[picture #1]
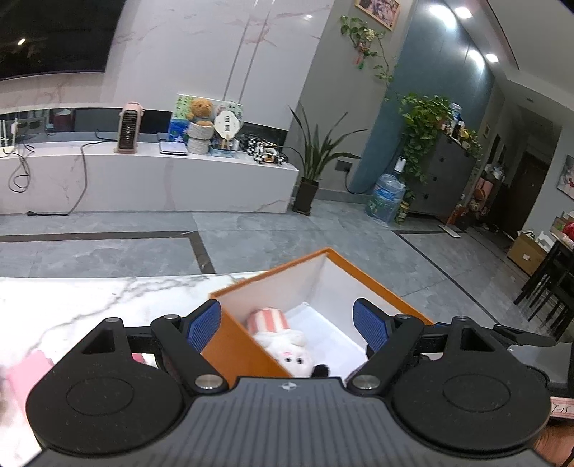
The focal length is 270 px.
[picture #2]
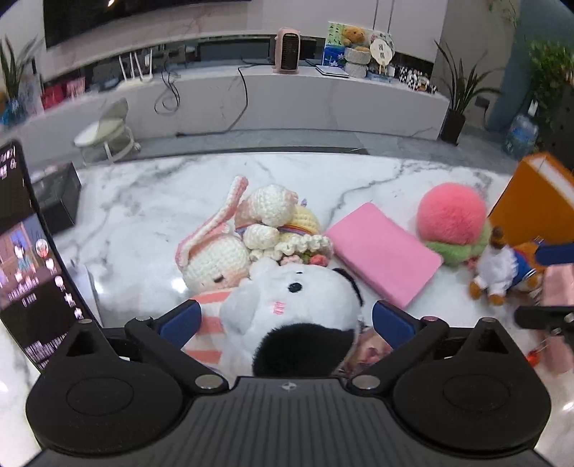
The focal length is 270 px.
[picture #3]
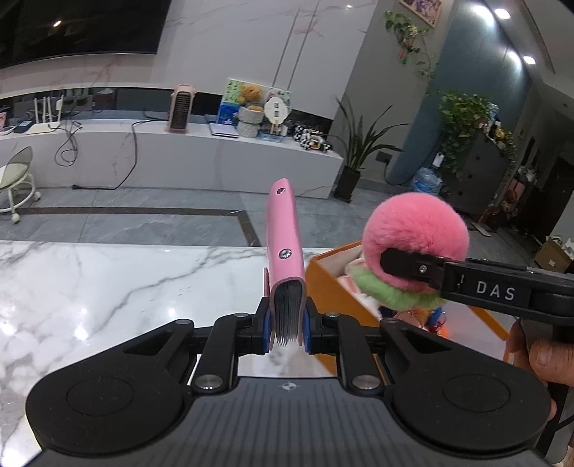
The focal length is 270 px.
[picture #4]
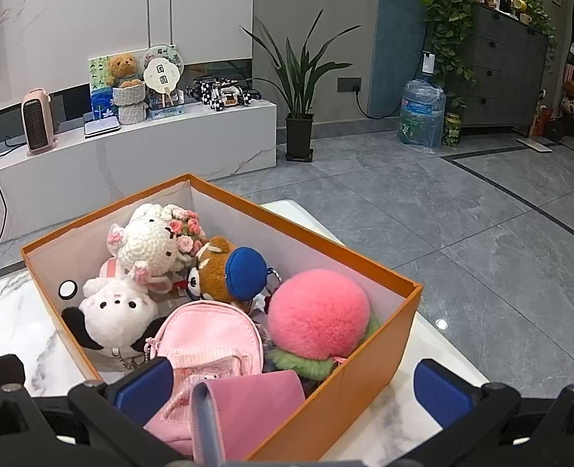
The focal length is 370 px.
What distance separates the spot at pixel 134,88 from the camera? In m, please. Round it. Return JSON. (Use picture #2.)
{"value_m": 1.0}
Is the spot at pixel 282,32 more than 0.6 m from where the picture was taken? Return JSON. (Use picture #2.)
{"value": true}
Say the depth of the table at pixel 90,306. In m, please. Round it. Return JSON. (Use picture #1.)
{"value_m": 0.3}
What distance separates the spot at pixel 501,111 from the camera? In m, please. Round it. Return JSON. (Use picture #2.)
{"value_m": 1.6}
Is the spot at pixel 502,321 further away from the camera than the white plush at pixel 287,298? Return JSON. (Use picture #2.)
{"value": true}
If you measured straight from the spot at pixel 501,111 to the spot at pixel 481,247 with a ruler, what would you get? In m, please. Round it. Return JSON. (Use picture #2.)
{"value_m": 2.4}
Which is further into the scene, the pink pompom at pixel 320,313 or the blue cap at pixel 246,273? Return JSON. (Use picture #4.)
{"value": "blue cap"}
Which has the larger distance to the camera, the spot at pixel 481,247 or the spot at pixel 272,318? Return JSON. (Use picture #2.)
{"value": "spot at pixel 481,247"}
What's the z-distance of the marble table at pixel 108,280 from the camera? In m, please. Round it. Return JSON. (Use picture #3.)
{"value_m": 0.3}
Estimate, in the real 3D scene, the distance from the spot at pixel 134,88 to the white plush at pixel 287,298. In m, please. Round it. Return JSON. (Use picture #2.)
{"value_m": 1.4}
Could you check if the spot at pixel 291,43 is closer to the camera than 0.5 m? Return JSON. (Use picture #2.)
{"value": false}
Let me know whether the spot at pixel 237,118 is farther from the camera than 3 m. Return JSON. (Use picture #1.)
{"value": false}
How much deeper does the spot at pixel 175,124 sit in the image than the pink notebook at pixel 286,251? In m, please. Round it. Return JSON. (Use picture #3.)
{"value_m": 1.0}
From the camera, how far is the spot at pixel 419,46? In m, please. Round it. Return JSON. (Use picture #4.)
{"value_m": 2.1}
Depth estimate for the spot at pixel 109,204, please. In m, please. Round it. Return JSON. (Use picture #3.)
{"value_m": 1.1}
